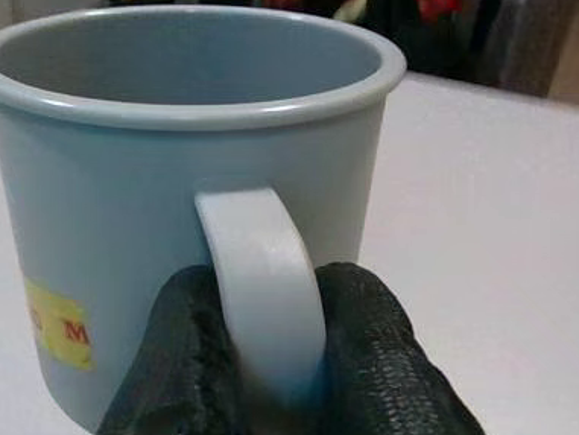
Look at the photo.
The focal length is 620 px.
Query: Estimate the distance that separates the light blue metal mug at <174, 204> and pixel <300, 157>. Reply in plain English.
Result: Measured point to point, the light blue metal mug at <174, 204> and pixel <300, 157> are 2.0 cm apart.
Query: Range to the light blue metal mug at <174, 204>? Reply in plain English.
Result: The estimated depth of the light blue metal mug at <174, 204> from the camera is 9.2 cm.
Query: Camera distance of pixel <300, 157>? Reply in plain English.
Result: The picture puts pixel <300, 157> at a depth of 9.4 cm.
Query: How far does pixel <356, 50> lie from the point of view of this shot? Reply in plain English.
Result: Looking through the camera, pixel <356, 50> is about 13.5 cm away.
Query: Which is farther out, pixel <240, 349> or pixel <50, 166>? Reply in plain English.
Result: Between pixel <240, 349> and pixel <50, 166>, the object deeper in the scene is pixel <50, 166>.
